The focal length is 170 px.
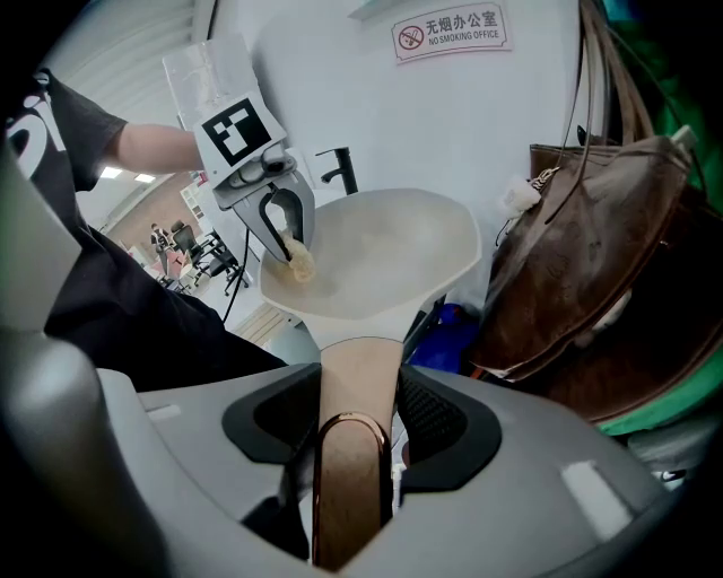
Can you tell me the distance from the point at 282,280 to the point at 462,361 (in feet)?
1.88

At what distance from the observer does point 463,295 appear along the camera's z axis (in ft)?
1.81

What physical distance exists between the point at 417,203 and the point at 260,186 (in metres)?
0.25

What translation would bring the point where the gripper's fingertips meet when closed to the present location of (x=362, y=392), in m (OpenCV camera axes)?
(0.007, 0.003, -0.029)

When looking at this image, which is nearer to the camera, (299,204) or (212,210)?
(299,204)

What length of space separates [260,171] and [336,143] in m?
0.54

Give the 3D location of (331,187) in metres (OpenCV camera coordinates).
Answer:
(-0.138, -0.422, 0.691)

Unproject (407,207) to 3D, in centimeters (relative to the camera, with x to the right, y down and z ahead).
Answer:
(8.2, -14.0, 29.2)

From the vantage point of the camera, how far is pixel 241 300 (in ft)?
5.71

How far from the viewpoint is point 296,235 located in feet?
0.71

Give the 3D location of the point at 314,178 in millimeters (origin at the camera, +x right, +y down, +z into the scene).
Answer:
(-230, -500, 727)

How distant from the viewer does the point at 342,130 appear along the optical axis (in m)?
0.46

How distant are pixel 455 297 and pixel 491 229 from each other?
29.8 centimetres

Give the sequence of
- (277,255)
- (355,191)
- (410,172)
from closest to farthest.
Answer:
(277,255), (410,172), (355,191)

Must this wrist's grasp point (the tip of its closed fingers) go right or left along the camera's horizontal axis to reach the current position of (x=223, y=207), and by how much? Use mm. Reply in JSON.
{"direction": "left", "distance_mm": 145}

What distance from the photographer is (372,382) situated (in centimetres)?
8.0

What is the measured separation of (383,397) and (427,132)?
19.89 inches

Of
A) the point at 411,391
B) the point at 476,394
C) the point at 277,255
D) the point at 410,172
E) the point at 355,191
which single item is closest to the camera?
the point at 476,394

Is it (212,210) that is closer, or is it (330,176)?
(330,176)

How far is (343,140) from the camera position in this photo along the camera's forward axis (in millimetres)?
489

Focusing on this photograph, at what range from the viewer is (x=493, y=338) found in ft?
0.56

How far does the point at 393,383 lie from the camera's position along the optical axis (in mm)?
79

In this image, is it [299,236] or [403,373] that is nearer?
[403,373]

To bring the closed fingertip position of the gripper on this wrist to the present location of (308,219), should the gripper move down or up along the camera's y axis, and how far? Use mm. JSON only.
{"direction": "up", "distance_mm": 136}

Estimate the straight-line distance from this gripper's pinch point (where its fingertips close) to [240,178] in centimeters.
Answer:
20.9

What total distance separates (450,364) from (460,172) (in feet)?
1.84

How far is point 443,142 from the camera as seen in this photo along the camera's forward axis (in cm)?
31.0
